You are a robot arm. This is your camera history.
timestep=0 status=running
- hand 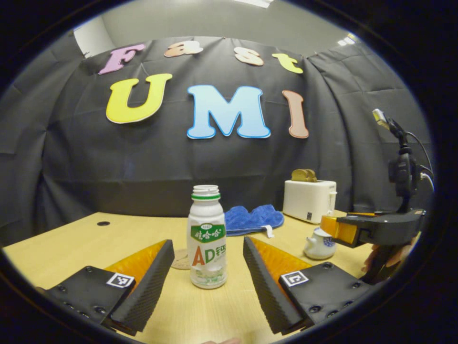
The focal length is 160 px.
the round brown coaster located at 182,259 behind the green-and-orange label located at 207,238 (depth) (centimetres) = 10.2
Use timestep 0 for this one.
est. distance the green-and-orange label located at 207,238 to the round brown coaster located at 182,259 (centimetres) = 17.8
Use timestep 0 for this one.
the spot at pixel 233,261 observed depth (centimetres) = 29.0
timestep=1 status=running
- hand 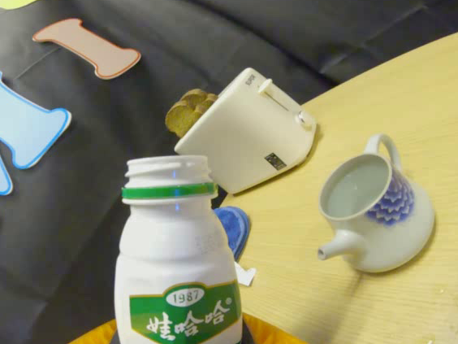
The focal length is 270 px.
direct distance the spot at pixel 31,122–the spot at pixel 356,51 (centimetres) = 75.3
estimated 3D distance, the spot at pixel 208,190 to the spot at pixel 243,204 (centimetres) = 35.7
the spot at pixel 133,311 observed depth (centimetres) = 7.5
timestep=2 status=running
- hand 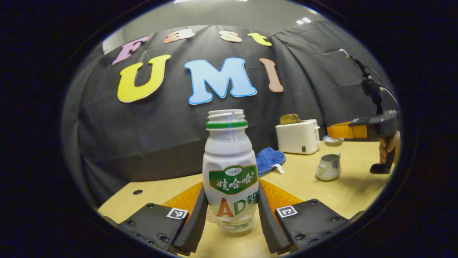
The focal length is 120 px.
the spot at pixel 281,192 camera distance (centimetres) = 9.3
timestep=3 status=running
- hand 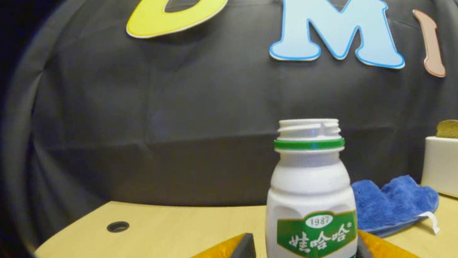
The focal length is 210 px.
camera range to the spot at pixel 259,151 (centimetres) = 19.3
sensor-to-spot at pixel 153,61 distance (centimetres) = 21.3
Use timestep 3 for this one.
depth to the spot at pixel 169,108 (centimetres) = 20.7
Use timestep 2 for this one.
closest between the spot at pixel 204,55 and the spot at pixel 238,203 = spot at pixel 238,203
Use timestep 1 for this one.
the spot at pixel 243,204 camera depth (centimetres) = 44.2
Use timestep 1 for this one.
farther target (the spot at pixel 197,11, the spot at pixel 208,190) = spot at pixel 197,11
